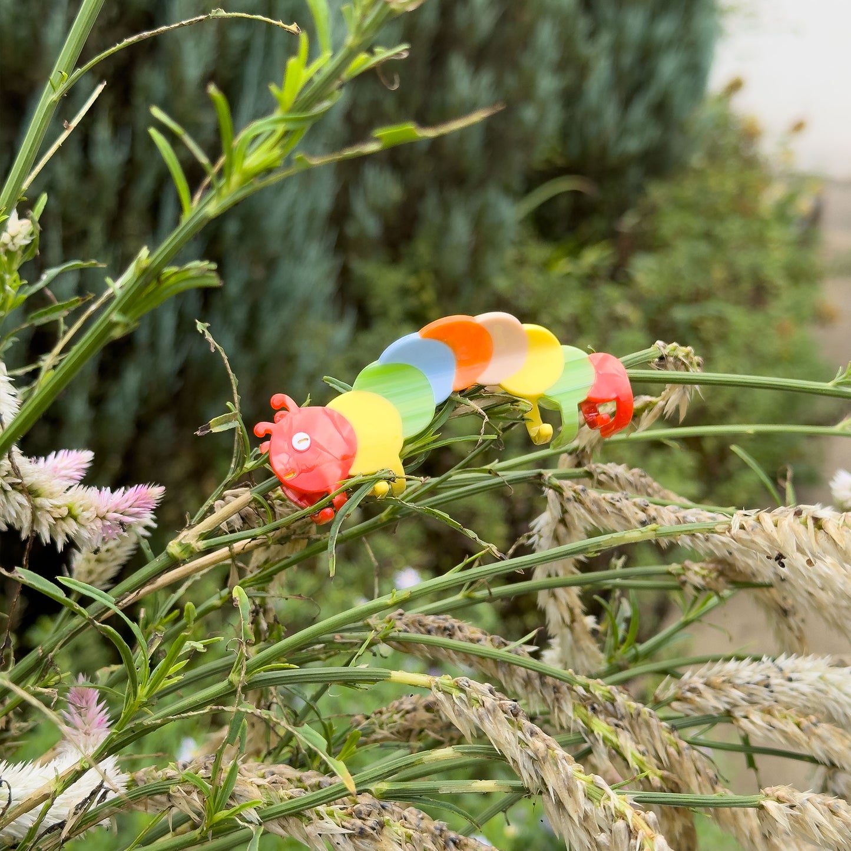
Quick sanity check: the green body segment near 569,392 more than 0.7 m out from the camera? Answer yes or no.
No.

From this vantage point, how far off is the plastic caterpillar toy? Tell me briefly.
Close to 0.348 m.

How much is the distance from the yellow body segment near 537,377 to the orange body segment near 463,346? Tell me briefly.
~0.024 m

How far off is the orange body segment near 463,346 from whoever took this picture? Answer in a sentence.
It's 0.351 m away.

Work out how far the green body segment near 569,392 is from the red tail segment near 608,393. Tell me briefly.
Somewhere around 0.011 m.

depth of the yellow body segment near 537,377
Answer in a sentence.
I'd say 0.356 m.

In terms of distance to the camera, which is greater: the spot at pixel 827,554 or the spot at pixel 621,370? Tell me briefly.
The spot at pixel 621,370, I'd say.

